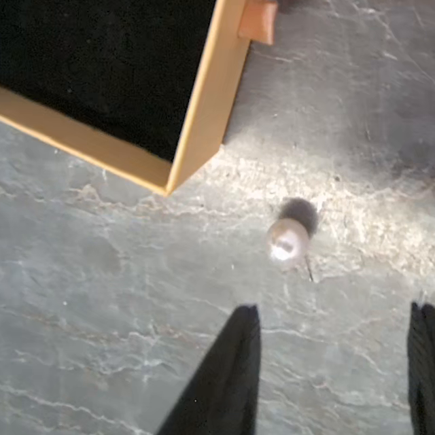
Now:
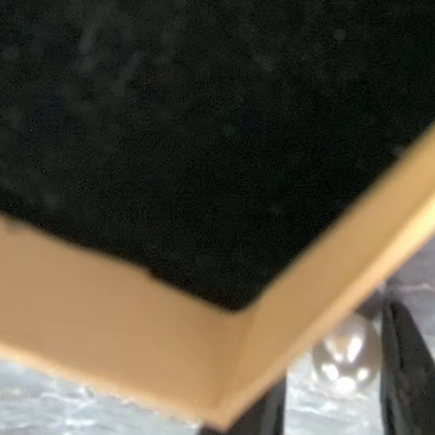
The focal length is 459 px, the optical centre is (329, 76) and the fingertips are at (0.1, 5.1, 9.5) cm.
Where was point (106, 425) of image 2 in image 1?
[168, 364]
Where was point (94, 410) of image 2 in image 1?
[159, 348]
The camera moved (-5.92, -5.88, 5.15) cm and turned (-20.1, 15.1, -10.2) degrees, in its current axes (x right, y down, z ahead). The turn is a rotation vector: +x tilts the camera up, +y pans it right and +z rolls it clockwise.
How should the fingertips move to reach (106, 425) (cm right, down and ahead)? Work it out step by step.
In image 1: (168, 364)
Lens distortion: small
With the camera's turn undone = (168, 364) rotated by (20.1, -15.1, 10.2) degrees = (12, 156)
Shift in y = 156 − 425 = -269 px
Pixels from centre = 156 − 76 = 80 px
Depth = (focal length × move down − pixels from centre × move ahead) ÷ shift = (459 × (-5.88) − 80 × 5.15) ÷ (-269) = (-2698.92 − 412) ÷ (-269) = -3110.92 ÷ (-269) = 11.6 cm
Right of the camera ≈ -5.7 cm
Down from the camera ≈ 8.3 cm
Offset = (right, down, depth) − fingertips = (-5.7, 8.3, 11.6) − (0.1, 5.1, 9.5) = (-5.8, 3.2, 2.1) cm
Is that point where the fingertips would close? no
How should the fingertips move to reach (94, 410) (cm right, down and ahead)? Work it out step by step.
In image 1: (159, 348)
Lens distortion: small
With the camera's turn undone = (159, 348) rotated by (20.1, -15.1, 10.2) degrees = (2, 141)
Shift in y = 141 − 410 = -269 px
Pixels from centre = 141 − 76 = 65 px
Depth = (focal length × move down − pixels from centre × move ahead) ÷ shift = (459 × (-5.88) − 65 × 5.15) ÷ (-269) = (-2698.92 − 334.75) ÷ (-269) = -3033.67 ÷ (-269) = 11.3 cm
Right of the camera ≈ -5.8 cm
Down from the camera ≈ 7.7 cm
Offset = (right, down, depth) − fingertips = (-5.8, 7.7, 11.3) − (0.1, 5.1, 9.5) = (-5.9, 2.6, 1.8) cm
Is that point where the fingertips would close? no
